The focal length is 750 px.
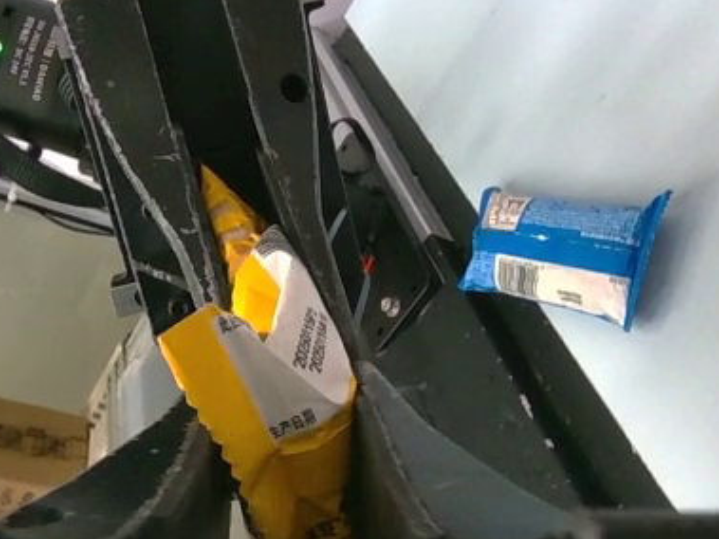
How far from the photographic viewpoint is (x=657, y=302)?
344 millimetres

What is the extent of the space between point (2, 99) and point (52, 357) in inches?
43.38

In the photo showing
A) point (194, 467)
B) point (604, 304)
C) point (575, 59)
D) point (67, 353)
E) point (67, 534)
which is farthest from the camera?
point (67, 353)

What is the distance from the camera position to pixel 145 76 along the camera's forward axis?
7.45 inches

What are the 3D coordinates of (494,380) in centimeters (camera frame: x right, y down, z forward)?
(7.3, 6.1, 40.9)

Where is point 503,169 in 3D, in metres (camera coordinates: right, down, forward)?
(0.087, -0.060, 0.461)

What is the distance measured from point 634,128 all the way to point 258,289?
11.79 inches

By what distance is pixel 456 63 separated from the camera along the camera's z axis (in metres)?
0.54

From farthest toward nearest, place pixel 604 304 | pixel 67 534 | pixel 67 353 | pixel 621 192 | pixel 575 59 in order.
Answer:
pixel 67 353 > pixel 575 59 > pixel 621 192 > pixel 604 304 > pixel 67 534

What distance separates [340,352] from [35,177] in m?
0.22

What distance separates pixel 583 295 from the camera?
36.1 cm

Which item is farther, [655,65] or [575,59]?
[575,59]

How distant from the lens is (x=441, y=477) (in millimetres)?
87

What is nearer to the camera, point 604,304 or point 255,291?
point 255,291

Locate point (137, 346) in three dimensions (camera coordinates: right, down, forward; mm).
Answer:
(-303, 105, 990)

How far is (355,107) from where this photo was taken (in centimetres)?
64.1

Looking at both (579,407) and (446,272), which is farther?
(446,272)

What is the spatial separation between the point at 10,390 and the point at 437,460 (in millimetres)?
1341

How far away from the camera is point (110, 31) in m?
0.19

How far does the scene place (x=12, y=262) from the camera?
1.17 metres

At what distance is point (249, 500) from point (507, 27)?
0.45m

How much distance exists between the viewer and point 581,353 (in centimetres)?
37.2

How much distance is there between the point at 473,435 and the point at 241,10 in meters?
0.28
